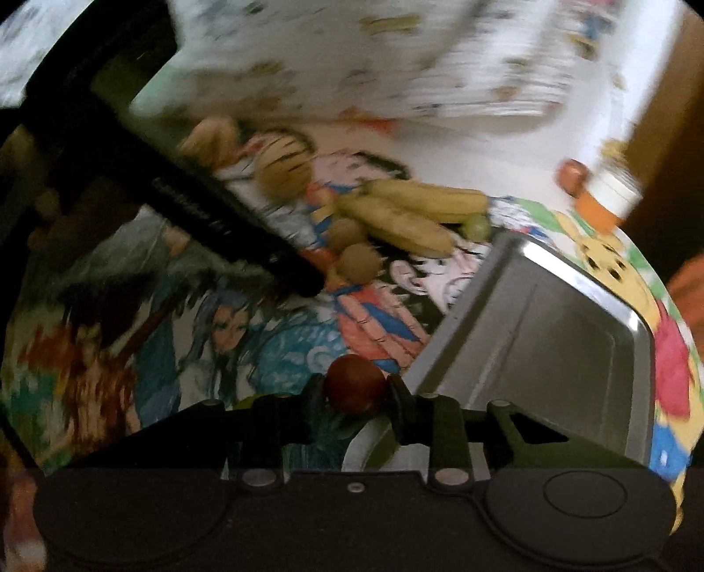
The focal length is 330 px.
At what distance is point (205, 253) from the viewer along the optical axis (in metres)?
0.212

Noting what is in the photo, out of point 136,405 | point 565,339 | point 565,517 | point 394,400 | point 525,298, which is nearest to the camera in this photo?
point 565,517

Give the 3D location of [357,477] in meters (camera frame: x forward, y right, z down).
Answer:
(0.056, 0.000, 0.033)

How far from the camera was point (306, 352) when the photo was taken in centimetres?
18.4

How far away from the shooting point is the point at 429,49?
28.0 cm

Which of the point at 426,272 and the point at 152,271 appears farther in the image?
the point at 426,272

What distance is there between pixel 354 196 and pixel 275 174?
65 mm

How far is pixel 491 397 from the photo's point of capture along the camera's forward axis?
0.187m

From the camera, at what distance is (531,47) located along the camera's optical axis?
26.7 centimetres

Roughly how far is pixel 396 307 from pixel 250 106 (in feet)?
0.908

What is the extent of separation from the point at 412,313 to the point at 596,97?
0.516m

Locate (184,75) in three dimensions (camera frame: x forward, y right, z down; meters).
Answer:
(0.254, -0.183, -0.244)

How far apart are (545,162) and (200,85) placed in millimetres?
524

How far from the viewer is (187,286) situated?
18.9cm

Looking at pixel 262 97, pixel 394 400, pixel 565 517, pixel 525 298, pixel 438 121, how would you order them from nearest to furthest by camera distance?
pixel 565 517
pixel 394 400
pixel 525 298
pixel 262 97
pixel 438 121

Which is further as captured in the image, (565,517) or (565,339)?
(565,339)

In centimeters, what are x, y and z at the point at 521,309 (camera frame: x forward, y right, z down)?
(24.1, 13.3, 0.5)

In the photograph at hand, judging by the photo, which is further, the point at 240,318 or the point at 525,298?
the point at 525,298

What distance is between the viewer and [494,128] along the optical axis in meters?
0.401

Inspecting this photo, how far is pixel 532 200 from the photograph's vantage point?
37.7cm

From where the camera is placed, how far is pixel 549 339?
0.740ft

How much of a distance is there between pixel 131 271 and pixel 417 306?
20.1 cm

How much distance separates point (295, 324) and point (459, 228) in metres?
0.186
